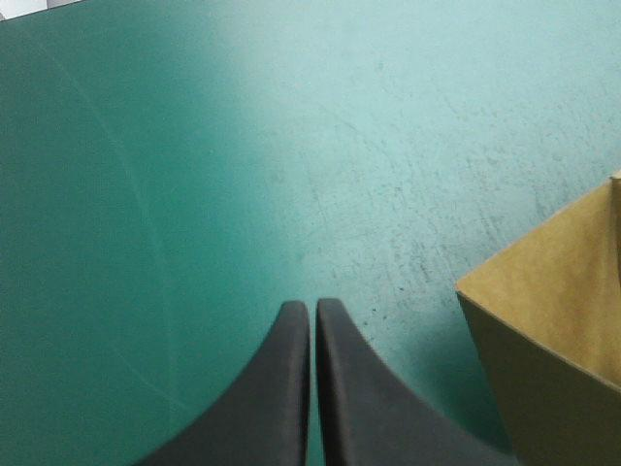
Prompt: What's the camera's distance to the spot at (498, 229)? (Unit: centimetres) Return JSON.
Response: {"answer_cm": 42.4}

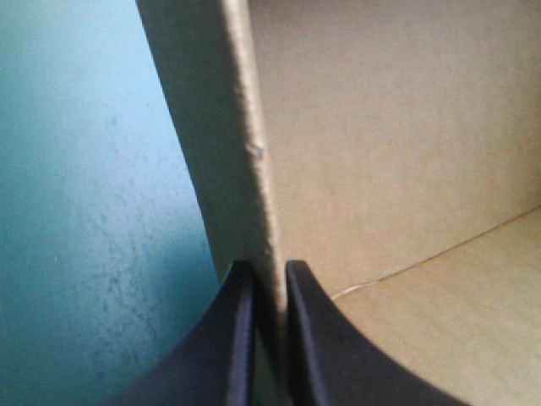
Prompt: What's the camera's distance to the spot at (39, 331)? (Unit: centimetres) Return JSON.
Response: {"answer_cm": 28.2}

